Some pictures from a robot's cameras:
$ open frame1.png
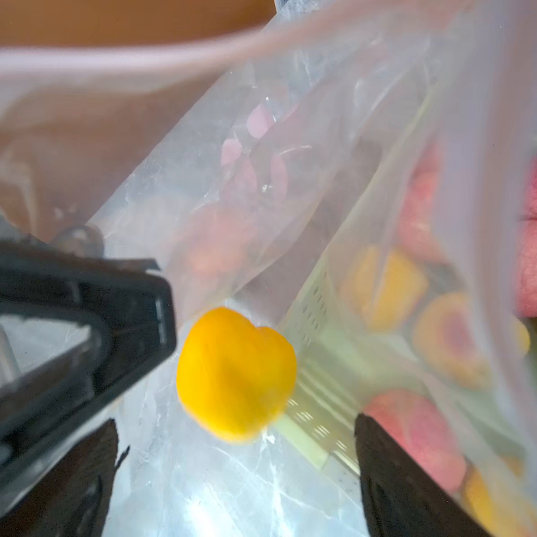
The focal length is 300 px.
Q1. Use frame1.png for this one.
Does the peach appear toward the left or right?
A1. Right.

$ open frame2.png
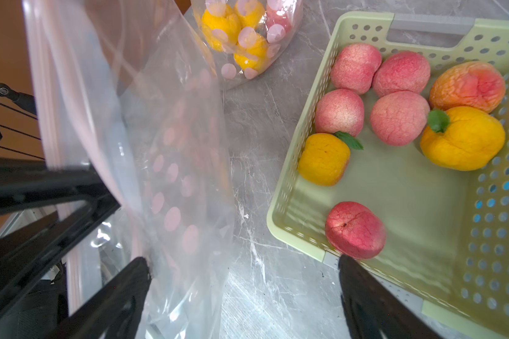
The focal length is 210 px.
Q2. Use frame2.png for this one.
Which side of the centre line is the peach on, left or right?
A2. Right.

